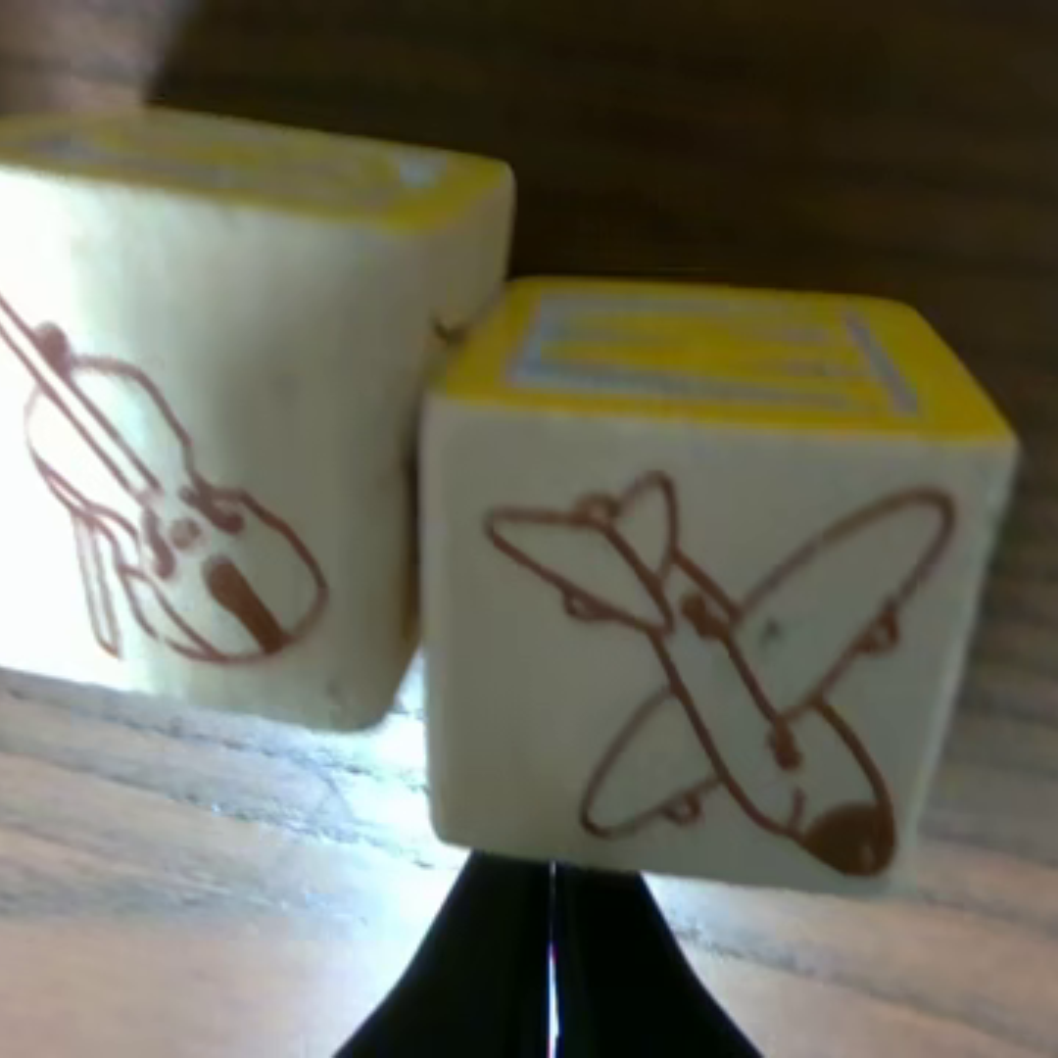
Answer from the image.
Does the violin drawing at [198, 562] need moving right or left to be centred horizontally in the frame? right
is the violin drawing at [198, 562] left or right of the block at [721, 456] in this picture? left
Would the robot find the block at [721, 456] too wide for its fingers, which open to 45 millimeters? No.
